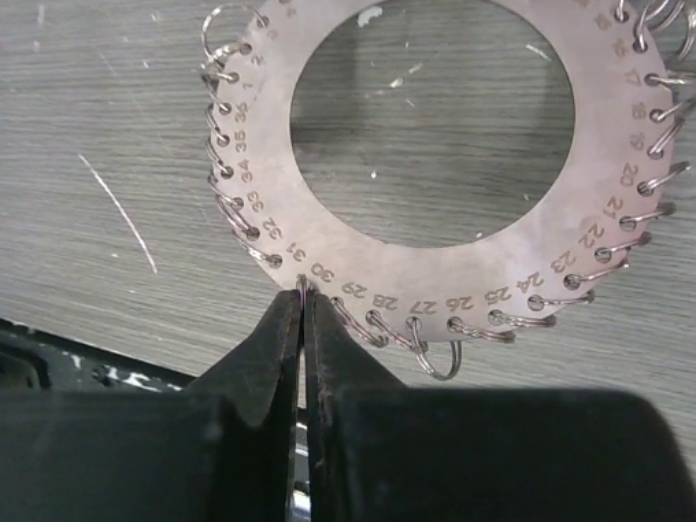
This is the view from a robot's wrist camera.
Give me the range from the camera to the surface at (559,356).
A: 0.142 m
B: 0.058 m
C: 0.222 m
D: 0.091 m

C: 0.222 m

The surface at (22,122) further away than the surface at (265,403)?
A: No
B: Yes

B: Yes

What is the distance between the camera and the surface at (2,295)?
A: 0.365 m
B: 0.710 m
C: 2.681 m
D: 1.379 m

A: 0.365 m

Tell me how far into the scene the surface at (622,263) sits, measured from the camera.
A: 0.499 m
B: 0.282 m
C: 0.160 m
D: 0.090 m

C: 0.160 m

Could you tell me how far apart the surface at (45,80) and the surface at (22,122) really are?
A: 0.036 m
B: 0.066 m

A: 0.036 m

